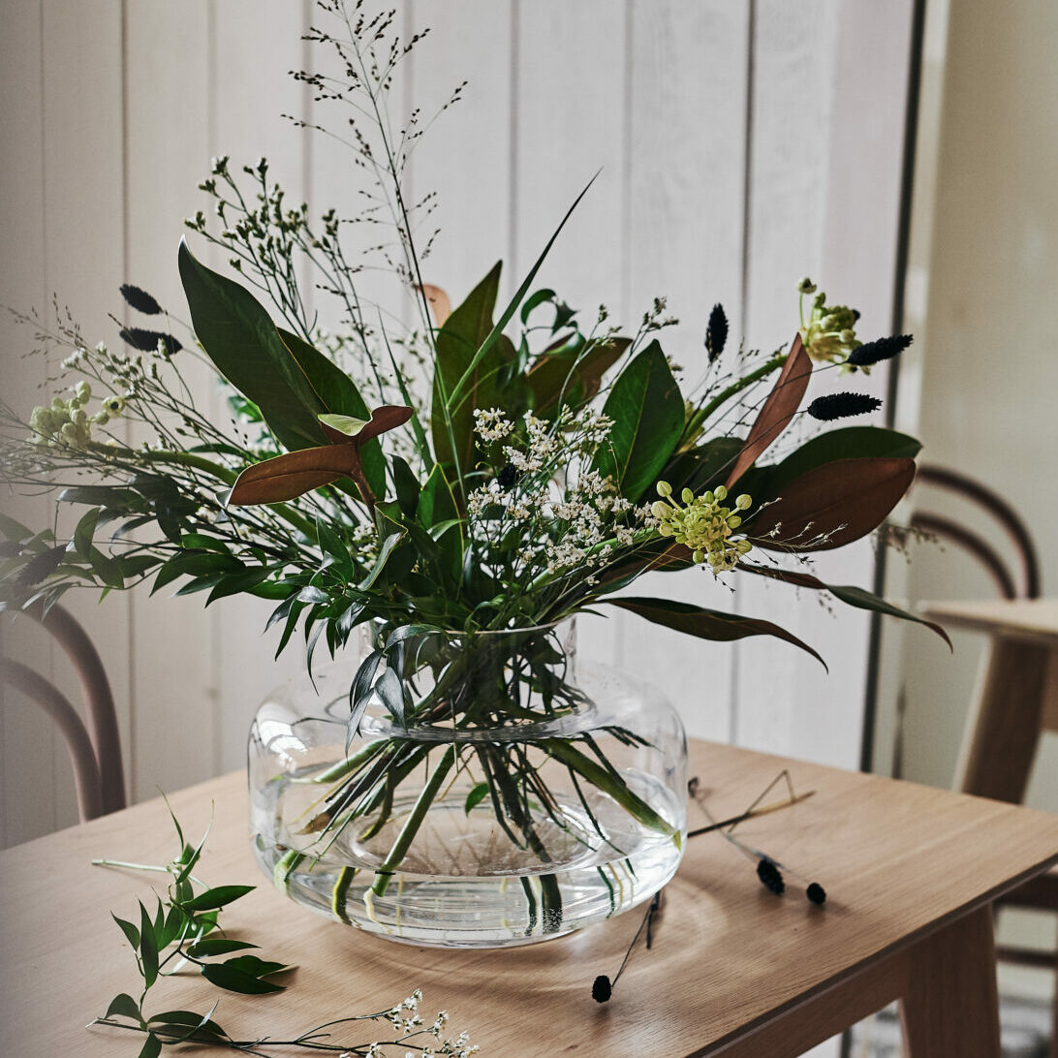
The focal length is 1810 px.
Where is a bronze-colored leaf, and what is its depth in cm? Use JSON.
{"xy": [830, 505], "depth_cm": 119.0}
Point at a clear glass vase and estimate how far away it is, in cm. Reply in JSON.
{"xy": [469, 786], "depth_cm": 124.7}
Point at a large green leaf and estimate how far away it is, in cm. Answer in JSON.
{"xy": [708, 621], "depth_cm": 121.5}
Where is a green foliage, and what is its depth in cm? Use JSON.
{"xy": [642, 423], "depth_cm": 119.7}
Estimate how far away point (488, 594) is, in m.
1.184
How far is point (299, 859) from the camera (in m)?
1.196
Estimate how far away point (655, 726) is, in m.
1.242
